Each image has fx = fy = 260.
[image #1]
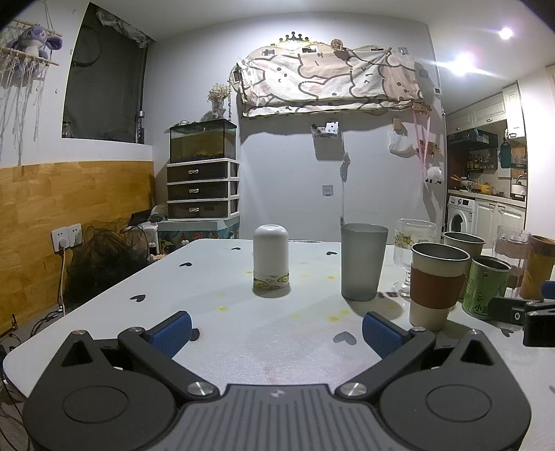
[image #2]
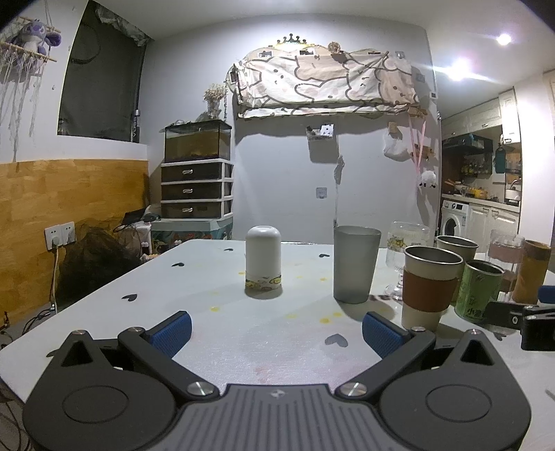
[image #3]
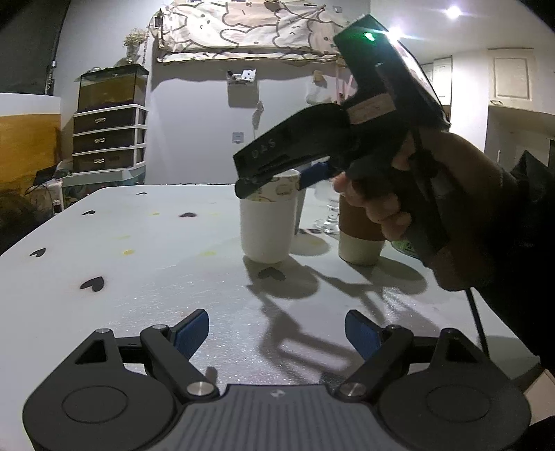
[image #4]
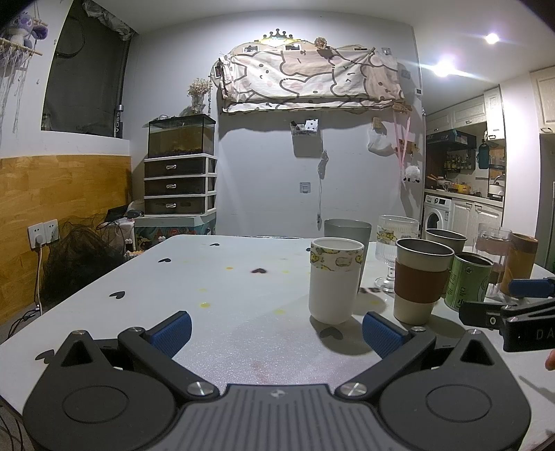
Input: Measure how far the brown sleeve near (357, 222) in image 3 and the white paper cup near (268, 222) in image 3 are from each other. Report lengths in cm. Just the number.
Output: 10.6
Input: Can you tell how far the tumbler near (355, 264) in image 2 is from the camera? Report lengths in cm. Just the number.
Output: 37.7
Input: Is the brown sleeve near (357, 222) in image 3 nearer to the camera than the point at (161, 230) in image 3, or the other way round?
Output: brown sleeve near (357, 222) in image 3
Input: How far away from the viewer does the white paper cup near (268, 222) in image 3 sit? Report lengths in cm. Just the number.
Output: 26.9
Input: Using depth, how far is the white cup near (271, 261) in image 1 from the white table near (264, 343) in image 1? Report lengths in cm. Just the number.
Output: 17.1
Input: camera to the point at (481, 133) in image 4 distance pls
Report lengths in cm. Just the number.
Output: 201.1
